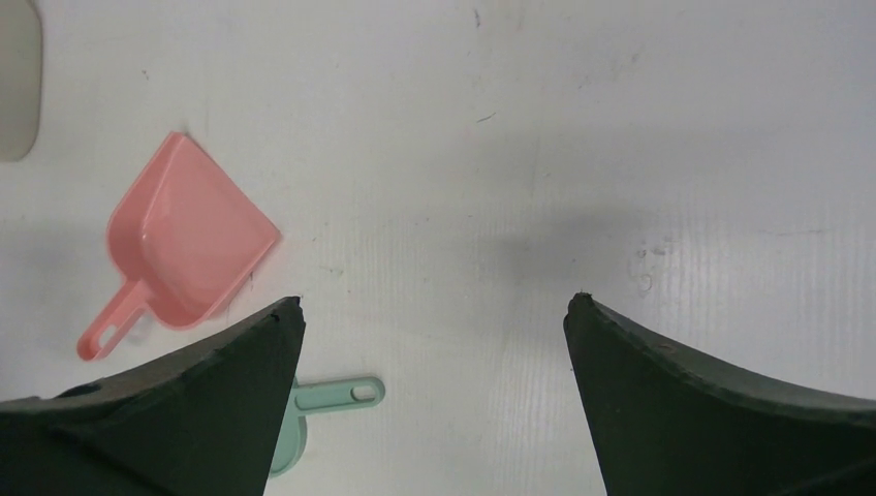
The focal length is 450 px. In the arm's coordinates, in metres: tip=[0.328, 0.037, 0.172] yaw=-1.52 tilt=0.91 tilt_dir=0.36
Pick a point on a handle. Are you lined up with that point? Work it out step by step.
Handle: at (126, 307)
Where the gripper would land, going straight down: (522, 271)
Offset right in the picture: about -0.387 m
Offset up in the picture: about -0.044 m
Picture right, in the arm's axes = (cos(yaw), sin(yaw)) = (cos(-1.52), sin(-1.52)) = (0.051, -0.999)
Picture up, in the arm's axes = (-sin(yaw), cos(yaw)) = (0.999, 0.051)
Move = offset right * picture right + offset up * picture up = -0.387 * (0.051, -0.999) + (-0.044) * (0.999, 0.051) = (-0.064, 0.384) m
Target = tip + move = (0.328, 0.037) + (-0.064, 0.384) = (0.264, 0.421) m
Distance to move = sqrt((-0.064)^2 + 0.384^2) = 0.389 m
Lined up (within 0.02 m)? 0.389 >= 0.02, so no
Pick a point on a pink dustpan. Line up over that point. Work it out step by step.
Pink dustpan: at (192, 237)
Where the gripper would land, going straight down: (522, 271)
Offset right in the picture: about -0.298 m
Offset up in the picture: about 0.024 m
Picture right, in the arm's axes = (cos(yaw), sin(yaw)) = (cos(-1.52), sin(-1.52)) = (0.051, -0.999)
Picture up, in the arm's axes = (-sin(yaw), cos(yaw)) = (0.999, 0.051)
Move = offset right * picture right + offset up * picture up = -0.298 * (0.051, -0.999) + 0.024 * (0.999, 0.051) = (0.009, 0.299) m
Target = tip + move = (0.328, 0.037) + (0.009, 0.299) = (0.337, 0.336) m
Distance to move = sqrt(0.009^2 + 0.299^2) = 0.299 m
Lined up to begin with (within 0.02 m)? 0.299 >= 0.02, so no
